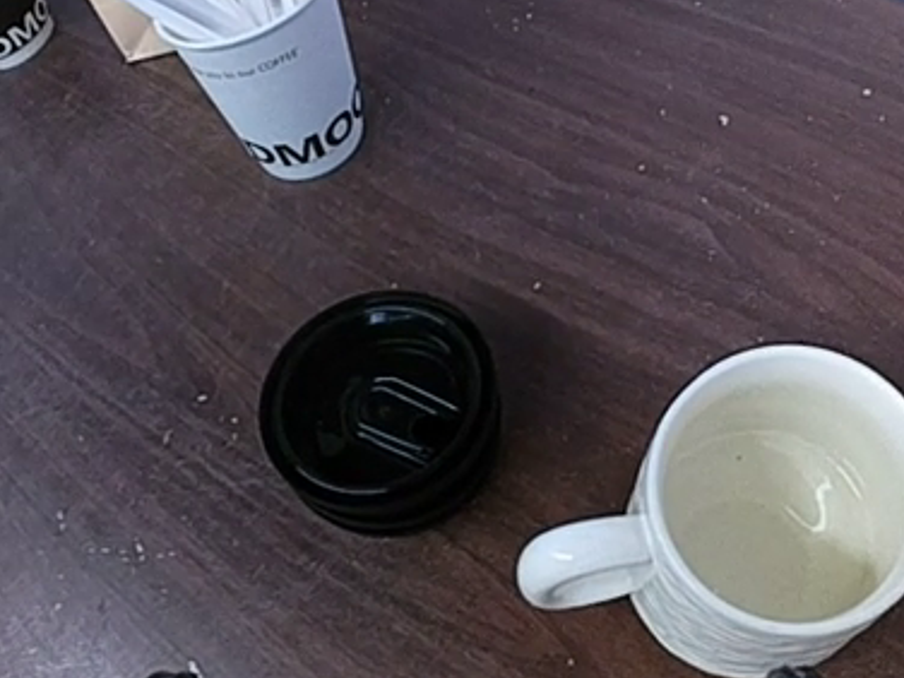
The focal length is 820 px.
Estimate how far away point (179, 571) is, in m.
0.32
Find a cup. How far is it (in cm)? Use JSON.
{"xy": [277, 80], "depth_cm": 35.2}
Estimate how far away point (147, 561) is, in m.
0.32
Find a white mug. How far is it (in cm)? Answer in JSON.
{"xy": [780, 525], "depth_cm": 28.5}
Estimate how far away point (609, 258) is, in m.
0.37
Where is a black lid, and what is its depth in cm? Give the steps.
Position in the image: (378, 402)
Edges: (260, 412), (498, 412)
Size in the image = 498 - 260 = 238 px
Physical size: about 8.9 cm
Distance = focal length * physical size / size in the image = 820 * 8.9 / 238 = 30.7 cm
